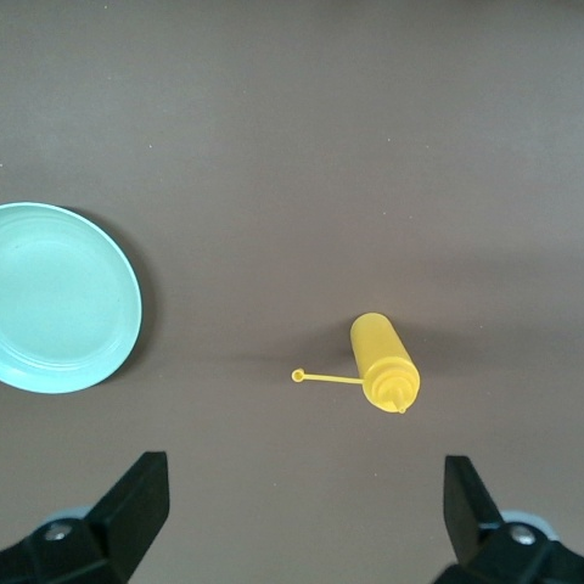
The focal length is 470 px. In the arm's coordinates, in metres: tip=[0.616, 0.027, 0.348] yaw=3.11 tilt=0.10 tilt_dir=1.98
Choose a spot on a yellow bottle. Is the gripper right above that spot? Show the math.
Yellow bottle: pixel (388, 380)
Spot straight below the gripper: (313, 283)
Gap right in the image ~ 0.058 m
Gap up in the image ~ -0.052 m
Image right, in the arm's axes = (cos(yaw), sin(yaw)) = (cos(3.11), sin(3.11)) = (-1.000, 0.032)
Image up, in the arm's axes = (-sin(yaw), cos(yaw)) = (-0.032, -1.000)
Move = gap right * image right + gap up * image up = 0.058 * (-1.000, 0.032) + (-0.052) * (-0.032, -1.000) = (-0.056, 0.054) m
Goal = tip + move = (0.616, 0.027) + (-0.056, 0.054) = (0.560, 0.081) m
Length of the move = sqrt((-0.056)**2 + 0.054**2) = 0.078 m
Lined up (within 0.02 m)? 0.078 >= 0.02, so no
